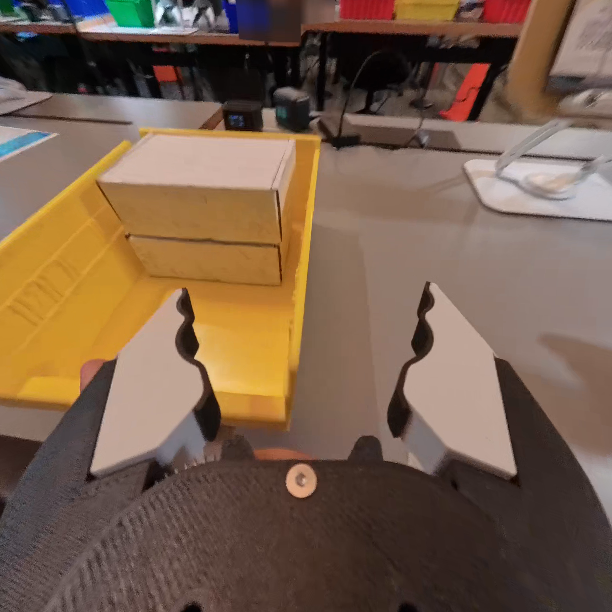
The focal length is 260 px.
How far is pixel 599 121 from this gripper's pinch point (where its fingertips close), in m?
0.40

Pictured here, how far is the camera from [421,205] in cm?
39.8

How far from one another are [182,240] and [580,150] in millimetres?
773

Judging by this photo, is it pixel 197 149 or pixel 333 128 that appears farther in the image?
pixel 333 128

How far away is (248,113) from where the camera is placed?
1.642 ft

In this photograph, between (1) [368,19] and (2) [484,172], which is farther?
(1) [368,19]

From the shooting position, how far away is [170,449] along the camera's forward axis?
0.06 metres

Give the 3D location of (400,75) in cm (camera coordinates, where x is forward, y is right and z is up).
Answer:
(180.6, 66.7, 162.4)

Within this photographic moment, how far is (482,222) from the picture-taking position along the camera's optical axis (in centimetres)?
37.3

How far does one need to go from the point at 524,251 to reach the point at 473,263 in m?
0.08

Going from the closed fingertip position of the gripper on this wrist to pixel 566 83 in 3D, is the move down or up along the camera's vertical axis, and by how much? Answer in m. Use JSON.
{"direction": "up", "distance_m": 0.216}

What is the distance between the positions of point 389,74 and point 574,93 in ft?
6.91

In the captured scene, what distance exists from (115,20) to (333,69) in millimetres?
2550

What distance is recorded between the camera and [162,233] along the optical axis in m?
0.25

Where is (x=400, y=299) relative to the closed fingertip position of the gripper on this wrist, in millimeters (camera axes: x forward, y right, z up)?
(132, 105, -7)

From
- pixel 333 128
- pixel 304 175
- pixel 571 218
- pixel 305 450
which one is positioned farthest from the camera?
pixel 333 128

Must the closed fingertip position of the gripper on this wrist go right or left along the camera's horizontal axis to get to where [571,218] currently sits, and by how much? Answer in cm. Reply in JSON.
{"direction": "right", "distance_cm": 39.4}

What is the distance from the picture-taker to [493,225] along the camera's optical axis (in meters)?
0.37

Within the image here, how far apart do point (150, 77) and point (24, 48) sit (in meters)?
0.66

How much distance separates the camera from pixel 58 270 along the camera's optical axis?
20.9cm

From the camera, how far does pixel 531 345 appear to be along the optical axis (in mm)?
252

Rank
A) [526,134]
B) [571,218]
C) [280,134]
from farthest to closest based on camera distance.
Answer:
1. [526,134]
2. [571,218]
3. [280,134]

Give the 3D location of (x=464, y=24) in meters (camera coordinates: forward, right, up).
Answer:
(1.195, 0.739, 1.312)

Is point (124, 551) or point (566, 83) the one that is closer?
point (124, 551)

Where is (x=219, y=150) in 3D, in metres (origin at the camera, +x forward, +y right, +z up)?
(0.248, -0.084, 0.150)

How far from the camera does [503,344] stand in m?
0.25

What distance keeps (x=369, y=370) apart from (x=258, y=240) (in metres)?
0.16
